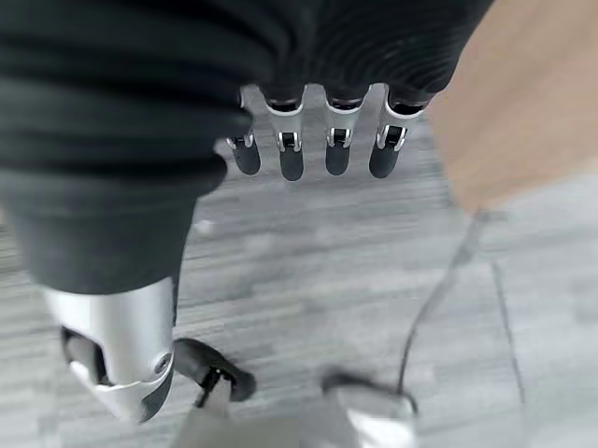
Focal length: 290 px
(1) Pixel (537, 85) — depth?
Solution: About 394 mm
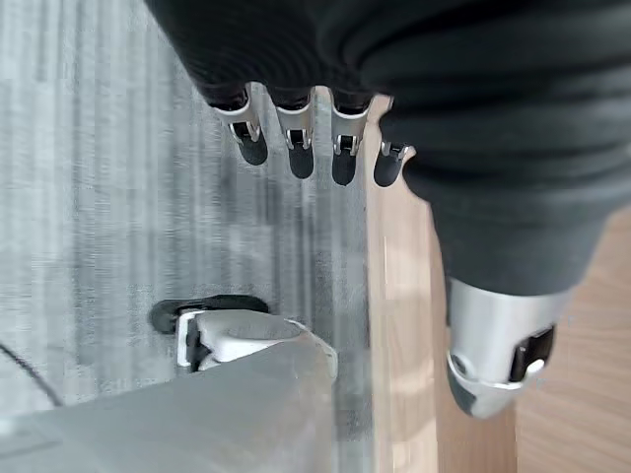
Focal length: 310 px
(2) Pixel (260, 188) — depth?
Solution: About 560 mm
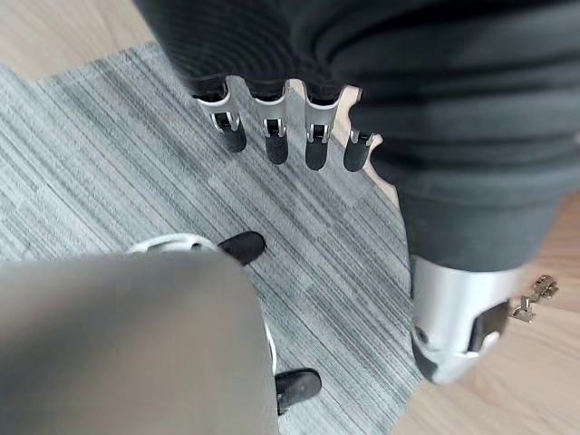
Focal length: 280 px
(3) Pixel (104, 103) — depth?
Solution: About 580 mm
